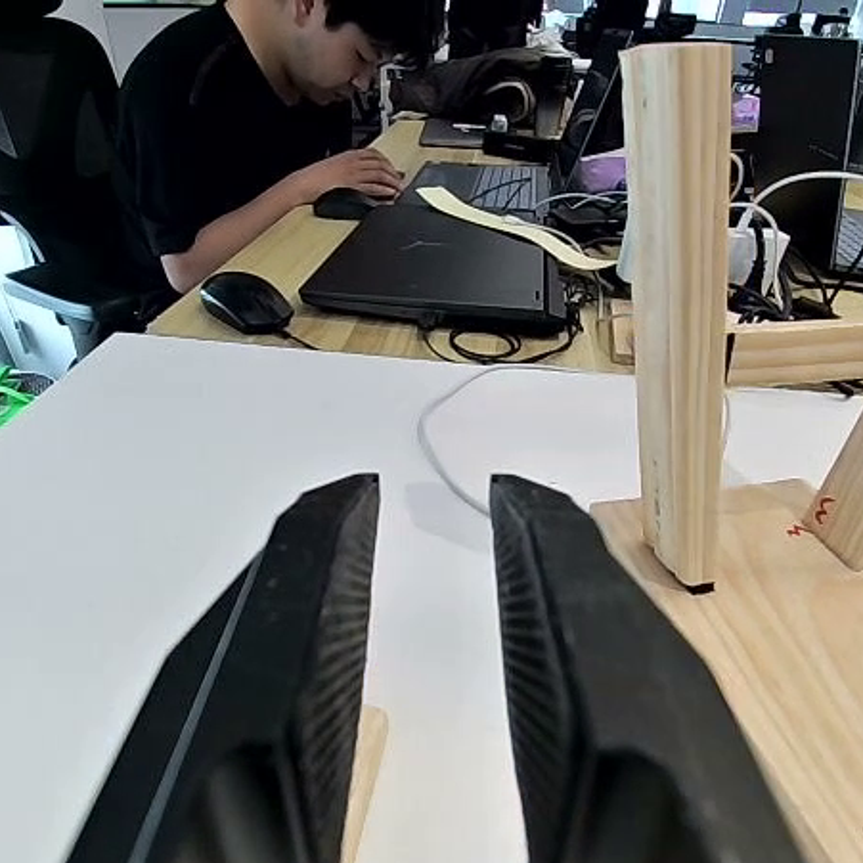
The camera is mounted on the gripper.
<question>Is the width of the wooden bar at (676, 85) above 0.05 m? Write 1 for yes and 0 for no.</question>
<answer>0</answer>
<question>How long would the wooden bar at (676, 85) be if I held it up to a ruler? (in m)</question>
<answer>0.204 m</answer>
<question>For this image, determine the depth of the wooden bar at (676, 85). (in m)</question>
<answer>0.179 m</answer>
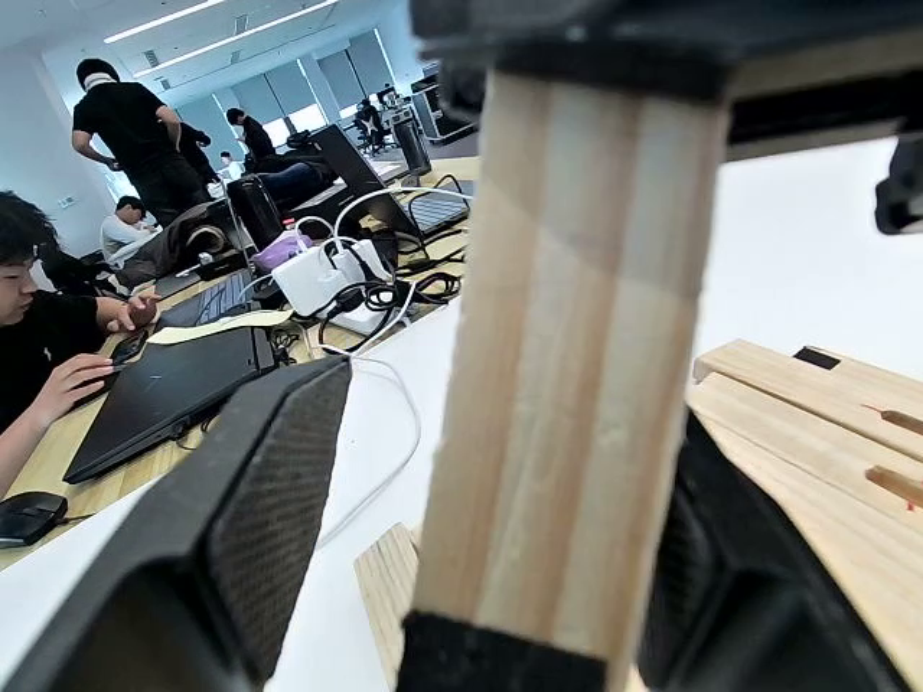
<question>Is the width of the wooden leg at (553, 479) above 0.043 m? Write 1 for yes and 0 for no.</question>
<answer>0</answer>
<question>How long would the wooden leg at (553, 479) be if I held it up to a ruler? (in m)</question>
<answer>0.065 m</answer>
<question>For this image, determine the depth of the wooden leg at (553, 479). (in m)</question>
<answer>0.053 m</answer>
